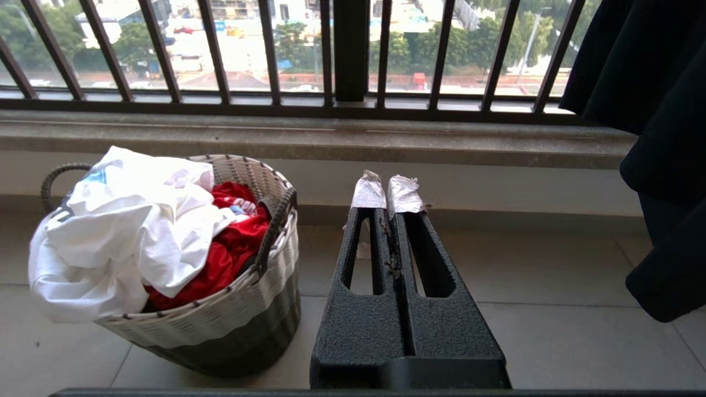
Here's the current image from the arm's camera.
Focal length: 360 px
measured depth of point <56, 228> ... 46.0 centimeters.
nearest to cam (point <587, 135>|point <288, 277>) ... Point <288, 277>.
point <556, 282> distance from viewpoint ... 83.4 centimeters.
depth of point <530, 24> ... 76.0 centimeters.
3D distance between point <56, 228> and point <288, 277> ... 32.2 centimeters.
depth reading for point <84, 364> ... 69.7 centimeters.
